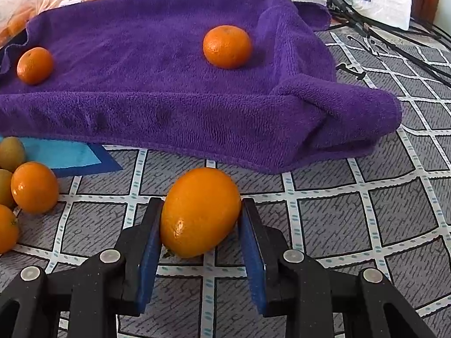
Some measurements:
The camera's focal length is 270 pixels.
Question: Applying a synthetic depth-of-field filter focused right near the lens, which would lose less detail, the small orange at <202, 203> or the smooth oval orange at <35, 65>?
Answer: The small orange.

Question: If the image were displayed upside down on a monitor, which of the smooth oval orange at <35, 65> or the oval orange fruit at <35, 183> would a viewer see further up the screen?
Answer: The oval orange fruit.

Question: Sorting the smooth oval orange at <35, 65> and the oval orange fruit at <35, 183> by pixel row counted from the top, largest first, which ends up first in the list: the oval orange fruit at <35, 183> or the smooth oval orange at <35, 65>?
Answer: The oval orange fruit.

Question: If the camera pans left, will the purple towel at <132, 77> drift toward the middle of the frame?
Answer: Yes.

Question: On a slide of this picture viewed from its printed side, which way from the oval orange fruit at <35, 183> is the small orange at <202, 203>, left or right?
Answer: Right.

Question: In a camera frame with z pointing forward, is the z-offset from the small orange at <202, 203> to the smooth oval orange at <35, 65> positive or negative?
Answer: Positive.

